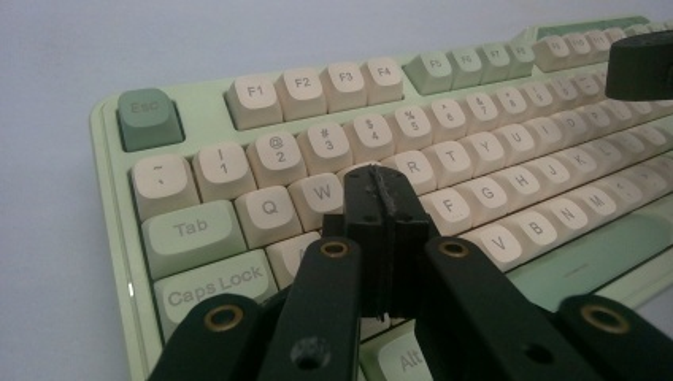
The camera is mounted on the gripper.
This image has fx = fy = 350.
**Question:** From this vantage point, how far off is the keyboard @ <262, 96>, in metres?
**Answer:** 0.127 metres

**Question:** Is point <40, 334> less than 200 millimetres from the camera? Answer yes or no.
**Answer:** yes

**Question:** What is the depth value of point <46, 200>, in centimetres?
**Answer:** 13.0 centimetres

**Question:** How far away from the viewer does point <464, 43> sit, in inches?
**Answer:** 9.8 inches

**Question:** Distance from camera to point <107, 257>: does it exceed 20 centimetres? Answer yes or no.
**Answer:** no

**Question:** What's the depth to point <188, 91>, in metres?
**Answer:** 0.132 metres

